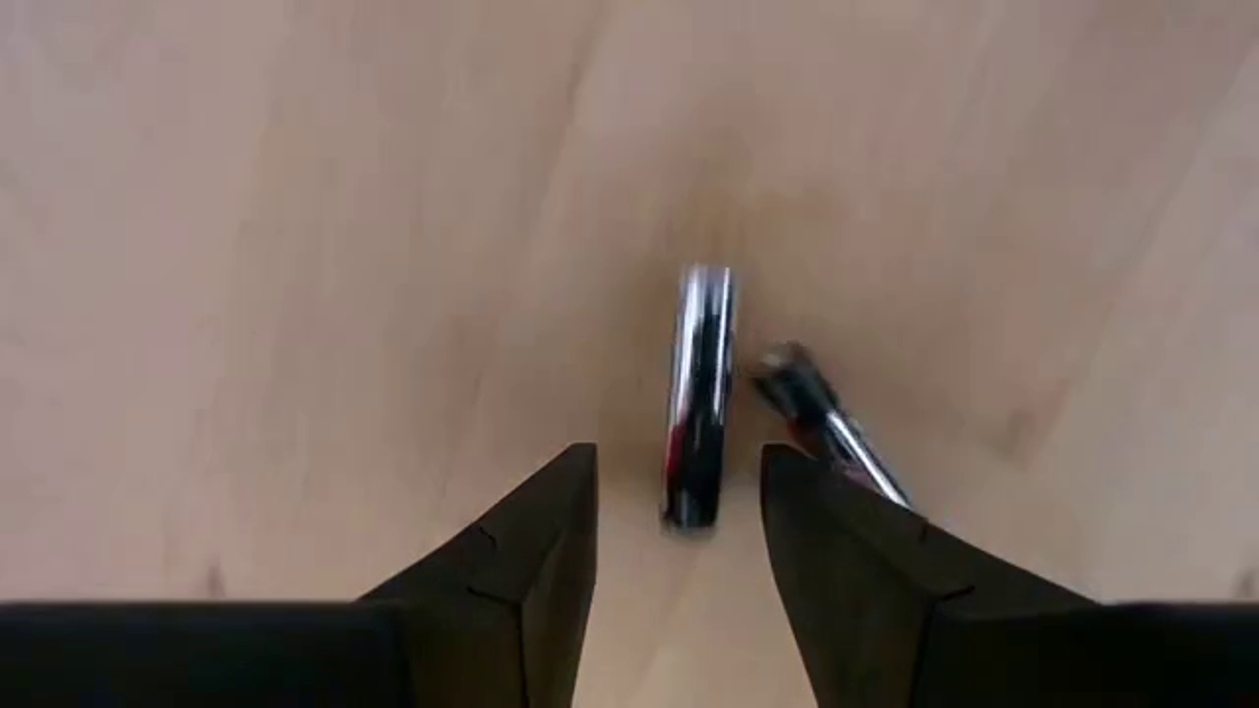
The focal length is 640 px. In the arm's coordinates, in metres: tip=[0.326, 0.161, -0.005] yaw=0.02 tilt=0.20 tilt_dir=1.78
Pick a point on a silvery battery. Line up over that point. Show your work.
Silvery battery: at (697, 400)
Where the gripper would land: (693, 471)
Offset right in the image ≈ 0.000 m
Offset up in the image ≈ 0.014 m
Image right, in the arm's axes = (cos(yaw), sin(yaw)) = (cos(0.02), sin(0.02)) = (1.000, 0.020)
Image up, in the arm's axes = (-sin(yaw), cos(yaw)) = (-0.020, 1.000)
Move = offset right × image right + offset up × image up = 0.000 × (1.000, 0.020) + 0.014 × (-0.020, 1.000) = (0.000, 0.014) m
New position = tip + move = (0.326, 0.161) + (0.000, 0.014) = (0.326, 0.175) m
Length of the move = √(0.000² + 0.014²) = 0.014 m
Lined up before the move (within 0.02 m)? 0.014 < 0.02, so yes
